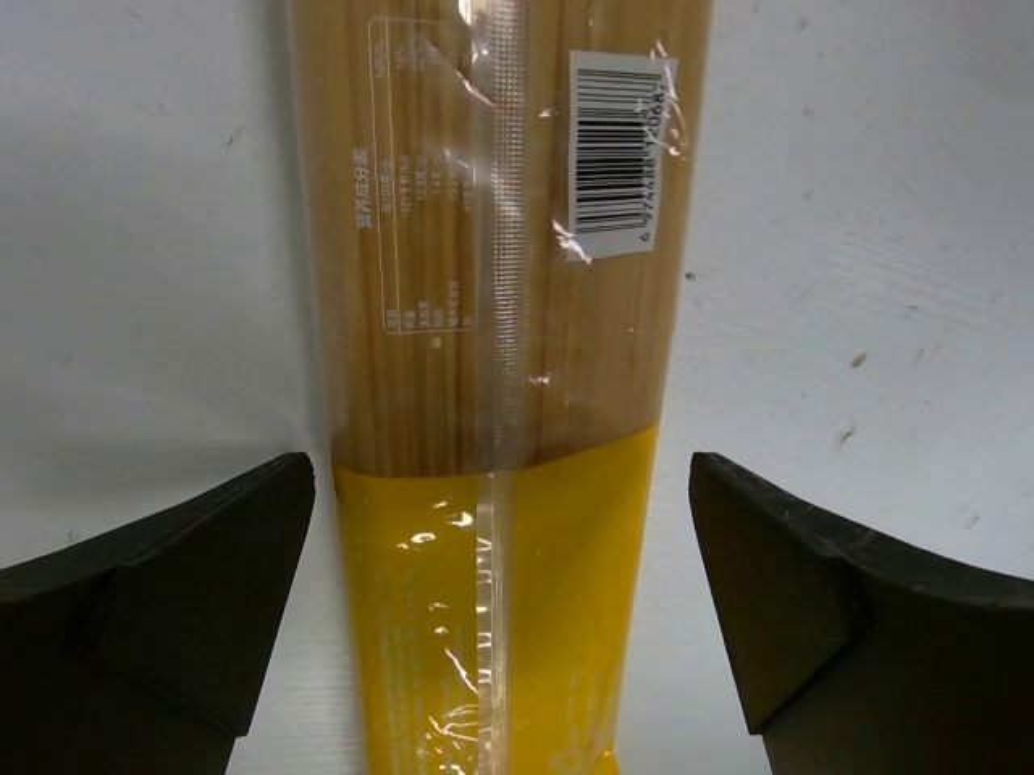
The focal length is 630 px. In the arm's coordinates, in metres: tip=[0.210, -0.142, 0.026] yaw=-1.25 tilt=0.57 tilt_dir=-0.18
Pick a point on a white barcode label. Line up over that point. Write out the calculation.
White barcode label: at (622, 92)
Where the gripper would land: (496, 465)
Gap right in the picture ≈ 0.024 m
Gap up in the picture ≈ 0.079 m
Picture right, in the arm's axes = (cos(yaw), sin(yaw)) = (cos(-1.25), sin(-1.25)) = (0.315, -0.949)
Picture up, in the arm's axes = (-sin(yaw), cos(yaw)) = (0.949, 0.315)
Move = gap right × picture right + gap up × picture up = 0.024 × (0.315, -0.949) + 0.079 × (0.949, 0.315) = (0.083, 0.002) m
Target = tip + move = (0.210, -0.142) + (0.083, 0.002) = (0.293, -0.140) m
Length of the move = √(0.083² + 0.002²) = 0.083 m
Lined up already (within 0.02 m)? 0.083 ≥ 0.02, so no
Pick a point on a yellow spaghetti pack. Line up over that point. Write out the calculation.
Yellow spaghetti pack: at (496, 146)
Where the gripper would land: (496, 465)
Gap right in the picture ≈ -0.001 m
Gap up in the picture ≈ 0.070 m
Picture right, in the arm's axes = (cos(yaw), sin(yaw)) = (cos(-1.25), sin(-1.25)) = (0.315, -0.949)
Picture up, in the arm's axes = (-sin(yaw), cos(yaw)) = (0.949, 0.315)
Move = gap right × picture right + gap up × picture up = -0.001 × (0.315, -0.949) + 0.070 × (0.949, 0.315) = (0.066, 0.023) m
Target = tip + move = (0.210, -0.142) + (0.066, 0.023) = (0.276, -0.119) m
Length of the move = √(0.066² + 0.023²) = 0.070 m
Lined up already (within 0.02 m)? 0.070 ≥ 0.02, so no
